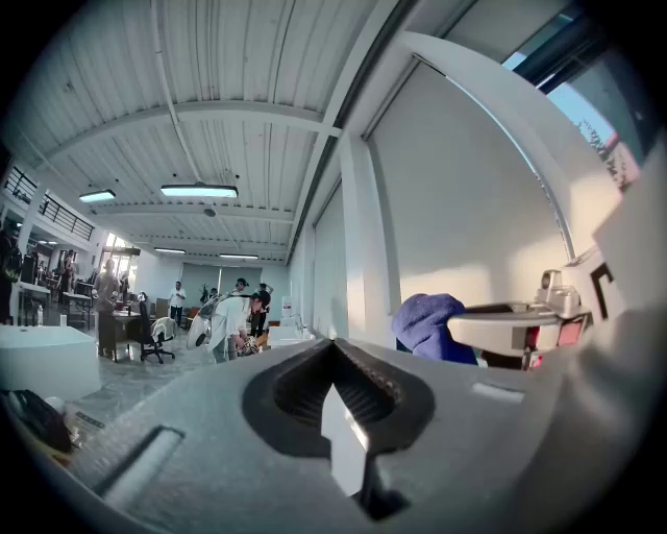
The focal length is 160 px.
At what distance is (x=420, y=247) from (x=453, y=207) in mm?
234

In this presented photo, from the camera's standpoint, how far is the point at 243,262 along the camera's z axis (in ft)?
14.73

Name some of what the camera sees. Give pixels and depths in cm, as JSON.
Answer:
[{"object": "blue cloth", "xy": [430, 326], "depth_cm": 13.9}]

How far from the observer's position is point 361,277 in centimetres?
85.6

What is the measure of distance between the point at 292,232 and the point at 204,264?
3275 mm

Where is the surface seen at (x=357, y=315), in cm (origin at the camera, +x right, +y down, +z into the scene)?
(13.8, 29.1, 85.0)

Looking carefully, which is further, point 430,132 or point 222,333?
point 222,333

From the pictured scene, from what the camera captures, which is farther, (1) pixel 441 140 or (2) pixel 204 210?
(2) pixel 204 210

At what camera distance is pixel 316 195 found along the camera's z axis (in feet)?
6.86

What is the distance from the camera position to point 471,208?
450 mm

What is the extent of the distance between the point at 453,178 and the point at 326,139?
52.12 inches

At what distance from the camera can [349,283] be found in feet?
3.24

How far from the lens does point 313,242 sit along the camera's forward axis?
2713mm

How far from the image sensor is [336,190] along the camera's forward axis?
1.89m

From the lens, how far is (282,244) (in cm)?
444.5

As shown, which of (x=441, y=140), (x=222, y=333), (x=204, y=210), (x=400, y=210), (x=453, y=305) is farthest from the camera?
(x=204, y=210)

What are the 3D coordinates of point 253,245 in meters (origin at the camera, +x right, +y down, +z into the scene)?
(-2.275, -0.514, 4.214)

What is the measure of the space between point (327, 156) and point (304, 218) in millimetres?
1428
